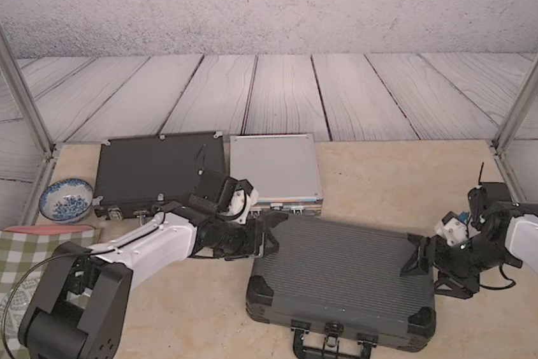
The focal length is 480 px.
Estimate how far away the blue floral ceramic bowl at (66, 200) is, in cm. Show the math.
Endpoints: (39, 200), (92, 200)
Actual size ≈ 11.4 cm
Size in the image = 92 - 39 = 53 px
Distance from the camera = focal length * actual size / size in the image = 480 * 11.4 / 53 = 103.2 cm
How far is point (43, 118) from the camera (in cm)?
120.9
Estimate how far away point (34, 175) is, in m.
1.23
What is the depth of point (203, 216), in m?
0.72
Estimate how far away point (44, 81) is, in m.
1.12
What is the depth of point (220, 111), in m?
1.20
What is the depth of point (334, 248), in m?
0.93
